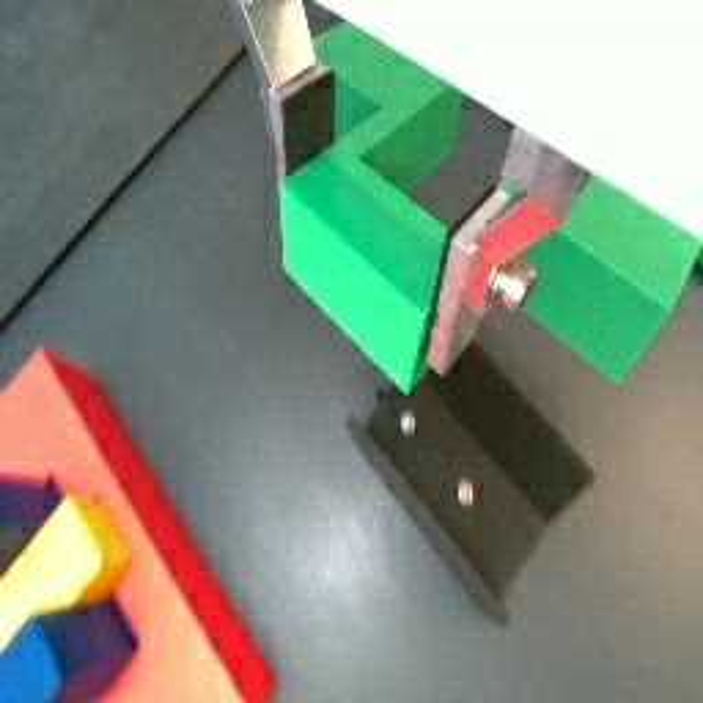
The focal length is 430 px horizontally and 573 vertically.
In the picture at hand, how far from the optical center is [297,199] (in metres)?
0.150

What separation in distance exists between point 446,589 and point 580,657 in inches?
3.28

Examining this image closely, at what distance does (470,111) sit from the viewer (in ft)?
1.180

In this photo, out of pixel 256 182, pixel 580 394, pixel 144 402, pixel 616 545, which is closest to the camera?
pixel 616 545

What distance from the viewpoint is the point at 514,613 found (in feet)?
0.880

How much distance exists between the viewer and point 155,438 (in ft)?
1.077

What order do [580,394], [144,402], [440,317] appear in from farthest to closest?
1. [144,402]
2. [580,394]
3. [440,317]

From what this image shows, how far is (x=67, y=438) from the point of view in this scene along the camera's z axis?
0.911 feet

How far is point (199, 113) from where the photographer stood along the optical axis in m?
0.398

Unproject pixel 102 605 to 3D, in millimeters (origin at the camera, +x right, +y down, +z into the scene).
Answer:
(-136, 106, 240)

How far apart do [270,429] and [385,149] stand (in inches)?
7.48

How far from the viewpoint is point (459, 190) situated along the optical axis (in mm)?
343

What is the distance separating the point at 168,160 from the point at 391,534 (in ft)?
1.019

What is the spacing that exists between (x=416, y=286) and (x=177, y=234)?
0.294 meters

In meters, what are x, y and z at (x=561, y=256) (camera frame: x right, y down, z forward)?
(0.079, -0.026, 0.154)

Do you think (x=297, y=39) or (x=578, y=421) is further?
(x=578, y=421)

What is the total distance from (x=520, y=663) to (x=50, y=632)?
258 millimetres

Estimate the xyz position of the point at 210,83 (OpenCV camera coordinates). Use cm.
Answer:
(-12.3, -18.9, 39.6)

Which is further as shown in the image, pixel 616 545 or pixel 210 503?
pixel 210 503

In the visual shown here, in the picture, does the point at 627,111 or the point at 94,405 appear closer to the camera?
the point at 627,111

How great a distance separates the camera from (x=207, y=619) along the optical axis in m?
0.254

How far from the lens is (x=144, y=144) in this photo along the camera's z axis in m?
0.381

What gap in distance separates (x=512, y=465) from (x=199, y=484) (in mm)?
219
